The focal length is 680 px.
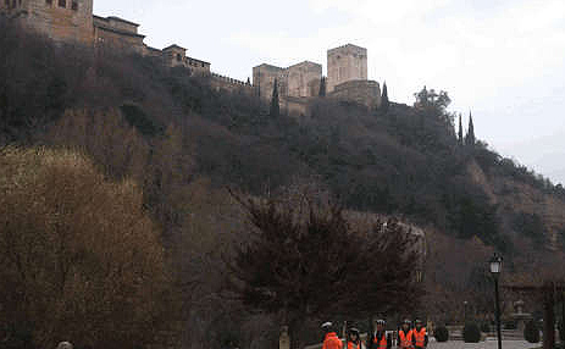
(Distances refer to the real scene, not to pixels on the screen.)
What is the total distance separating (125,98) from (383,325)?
191 feet

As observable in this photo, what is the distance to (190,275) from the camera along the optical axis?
28.4 m

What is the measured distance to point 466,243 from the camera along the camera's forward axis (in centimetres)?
7862

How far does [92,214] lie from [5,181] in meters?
2.96

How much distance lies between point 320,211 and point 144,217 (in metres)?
7.97

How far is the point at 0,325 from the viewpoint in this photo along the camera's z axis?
21.3 m

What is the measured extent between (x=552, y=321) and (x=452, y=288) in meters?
47.3

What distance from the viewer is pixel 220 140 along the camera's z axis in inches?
2863

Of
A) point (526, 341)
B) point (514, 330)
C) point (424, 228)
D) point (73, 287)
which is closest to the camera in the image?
point (73, 287)

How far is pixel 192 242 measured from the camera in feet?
97.9

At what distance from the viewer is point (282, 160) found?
245 feet

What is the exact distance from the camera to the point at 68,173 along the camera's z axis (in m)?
23.5

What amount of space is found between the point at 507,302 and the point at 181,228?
2870 centimetres

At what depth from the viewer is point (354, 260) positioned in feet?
54.8

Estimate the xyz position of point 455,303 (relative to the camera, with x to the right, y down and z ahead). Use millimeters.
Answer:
(12750, 9462, 50924)

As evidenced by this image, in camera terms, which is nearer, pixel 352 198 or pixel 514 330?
pixel 514 330

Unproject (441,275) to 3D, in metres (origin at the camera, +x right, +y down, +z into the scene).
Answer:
(14.70, 9.32, 64.04)

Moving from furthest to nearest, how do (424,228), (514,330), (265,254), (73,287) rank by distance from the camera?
1. (424,228)
2. (514,330)
3. (73,287)
4. (265,254)

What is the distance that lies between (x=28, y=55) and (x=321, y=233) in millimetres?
56590

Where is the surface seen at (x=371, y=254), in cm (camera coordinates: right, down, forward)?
(233, 208, 1801)

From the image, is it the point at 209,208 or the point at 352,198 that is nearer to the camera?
the point at 209,208

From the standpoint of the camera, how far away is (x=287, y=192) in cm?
3616

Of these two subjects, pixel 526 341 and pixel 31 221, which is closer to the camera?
pixel 31 221
